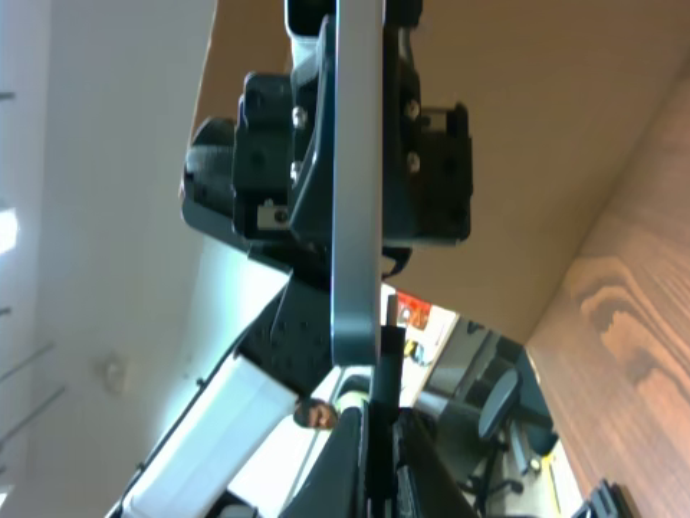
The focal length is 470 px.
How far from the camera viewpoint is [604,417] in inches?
21.23

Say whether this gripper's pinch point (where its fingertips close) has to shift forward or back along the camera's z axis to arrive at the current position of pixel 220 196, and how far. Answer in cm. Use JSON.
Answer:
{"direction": "forward", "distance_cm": 18.6}

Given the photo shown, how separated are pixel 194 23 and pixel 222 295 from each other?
4.228 ft

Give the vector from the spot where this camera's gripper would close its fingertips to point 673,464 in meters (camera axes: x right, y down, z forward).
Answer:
(0.303, 0.159, 0.318)

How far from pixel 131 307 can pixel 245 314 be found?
61.6 cm

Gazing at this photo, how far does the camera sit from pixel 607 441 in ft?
1.699

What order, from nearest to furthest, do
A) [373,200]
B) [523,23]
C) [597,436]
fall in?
[373,200], [597,436], [523,23]

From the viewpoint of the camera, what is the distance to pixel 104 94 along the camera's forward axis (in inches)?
87.66

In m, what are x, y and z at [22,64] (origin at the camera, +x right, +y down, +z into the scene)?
(-1.367, -0.829, 2.080)

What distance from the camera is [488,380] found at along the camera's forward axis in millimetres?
2297

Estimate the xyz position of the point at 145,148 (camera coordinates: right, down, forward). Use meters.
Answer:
(-0.941, -0.523, 2.290)

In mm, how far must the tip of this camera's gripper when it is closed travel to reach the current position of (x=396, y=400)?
7

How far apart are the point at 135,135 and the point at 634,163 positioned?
7.149ft

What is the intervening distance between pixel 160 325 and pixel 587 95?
7.872 feet

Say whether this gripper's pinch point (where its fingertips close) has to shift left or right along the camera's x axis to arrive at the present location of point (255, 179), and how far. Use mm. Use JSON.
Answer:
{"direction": "left", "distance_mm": 44}

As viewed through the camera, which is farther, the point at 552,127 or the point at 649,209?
the point at 552,127

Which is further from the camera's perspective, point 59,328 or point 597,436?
point 59,328

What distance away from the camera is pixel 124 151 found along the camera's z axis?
2300mm

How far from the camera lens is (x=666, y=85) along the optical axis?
65.7 centimetres

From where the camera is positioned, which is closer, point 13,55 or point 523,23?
point 523,23

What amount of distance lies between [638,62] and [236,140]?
2.325 ft

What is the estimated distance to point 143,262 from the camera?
2.466 meters

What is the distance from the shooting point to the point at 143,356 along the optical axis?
8.664ft

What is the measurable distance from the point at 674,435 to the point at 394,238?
0.424m

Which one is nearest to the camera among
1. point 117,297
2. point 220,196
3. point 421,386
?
point 220,196

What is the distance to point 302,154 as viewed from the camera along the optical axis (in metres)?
0.176

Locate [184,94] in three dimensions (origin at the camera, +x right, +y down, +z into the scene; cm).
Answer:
(-73.2, -75.8, 220.2)
